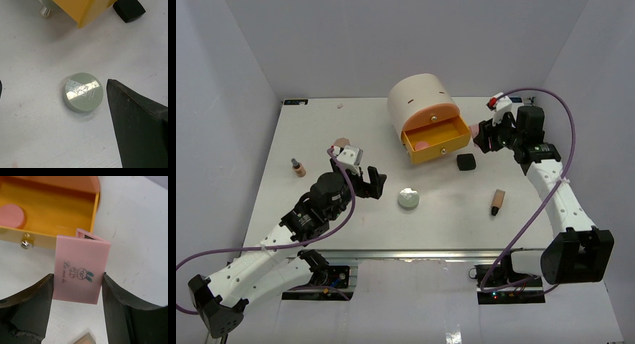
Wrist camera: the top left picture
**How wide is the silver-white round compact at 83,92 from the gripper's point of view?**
roughly 0.076 metres

